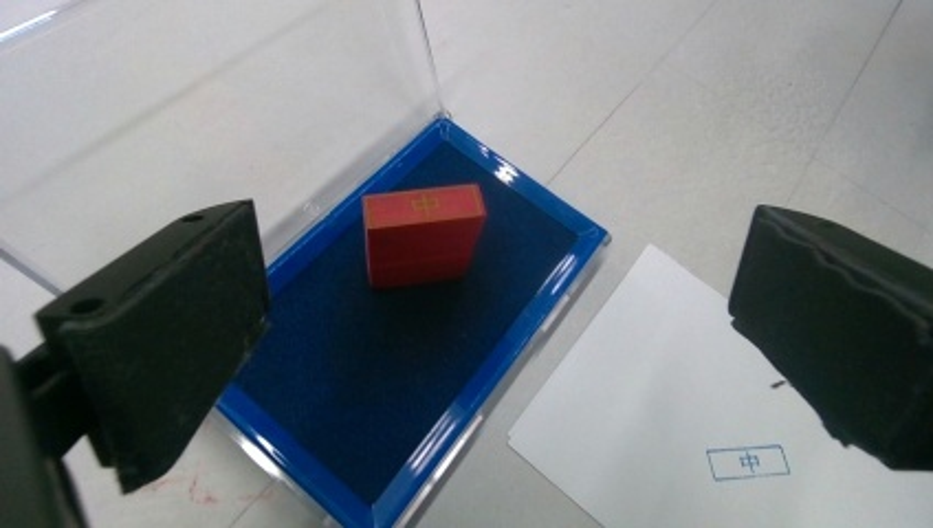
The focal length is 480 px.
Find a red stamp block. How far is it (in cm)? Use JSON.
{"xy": [425, 232], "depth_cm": 13.0}
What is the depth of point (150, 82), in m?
0.20
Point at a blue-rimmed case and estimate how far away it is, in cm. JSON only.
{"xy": [542, 298], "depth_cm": 16.8}
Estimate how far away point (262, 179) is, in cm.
19.0
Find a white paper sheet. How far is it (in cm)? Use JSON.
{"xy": [661, 419], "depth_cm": 17.0}
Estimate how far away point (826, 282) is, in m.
0.07
